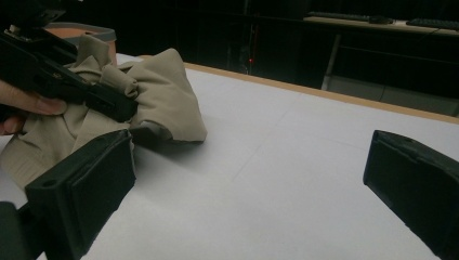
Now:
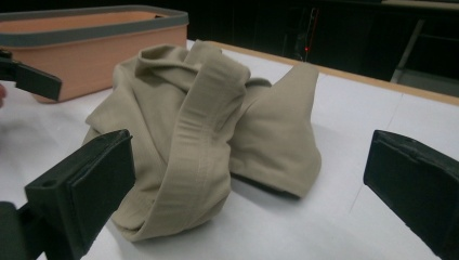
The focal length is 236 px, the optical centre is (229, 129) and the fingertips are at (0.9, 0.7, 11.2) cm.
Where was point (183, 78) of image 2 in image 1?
[91, 79]
